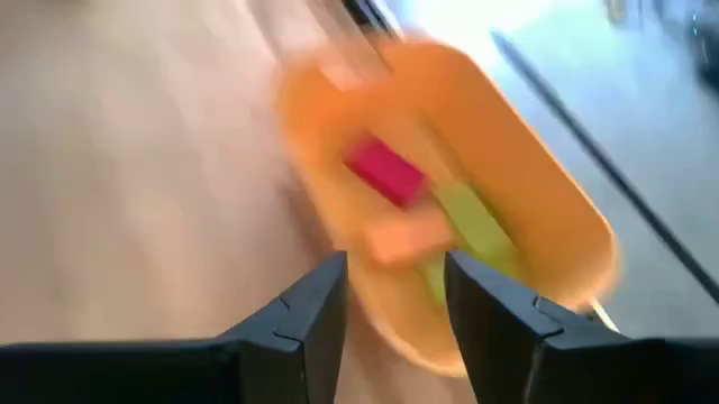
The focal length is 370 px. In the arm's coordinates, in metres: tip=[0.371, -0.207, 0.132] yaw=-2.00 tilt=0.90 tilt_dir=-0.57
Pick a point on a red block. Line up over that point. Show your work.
Red block: at (373, 162)
Spot straight below the gripper: (344, 344)
Offset right in the image ≈ 0.013 m
Offset up in the image ≈ 0.121 m
Image right, in the arm's axes = (cos(yaw), sin(yaw)) = (cos(-2.00), sin(-2.00)) = (-0.416, -0.909)
Image up, in the arm's axes = (-sin(yaw), cos(yaw)) = (0.909, -0.416)
Move = offset right × image right + offset up × image up = 0.013 × (-0.416, -0.909) + 0.121 × (0.909, -0.416) = (0.105, -0.062) m
Target = tip + move = (0.371, -0.207) + (0.105, -0.062) = (0.476, -0.269) m
Length of the move = √(0.105² + (-0.062)²) = 0.122 m
Lined up to begin with (within 0.02 m)? 0.122 ≥ 0.02, so no
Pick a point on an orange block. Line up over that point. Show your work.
Orange block: at (408, 235)
Spot straight below the gripper: (344, 344)
Offset right in the image ≈ 0.040 m
Offset up in the image ≈ 0.070 m
Image right, in the arm's axes = (cos(yaw), sin(yaw)) = (cos(-2.00), sin(-2.00)) = (-0.416, -0.909)
Image up, in the arm's axes = (-sin(yaw), cos(yaw)) = (0.909, -0.416)
Move = offset right × image right + offset up × image up = 0.040 × (-0.416, -0.909) + 0.070 × (0.909, -0.416) = (0.047, -0.065) m
Target = tip + move = (0.371, -0.207) + (0.047, -0.065) = (0.418, -0.272) m
Length of the move = √(0.047² + (-0.065)²) = 0.080 m
Lined up to begin with (within 0.02 m)? 0.080 ≥ 0.02, so no
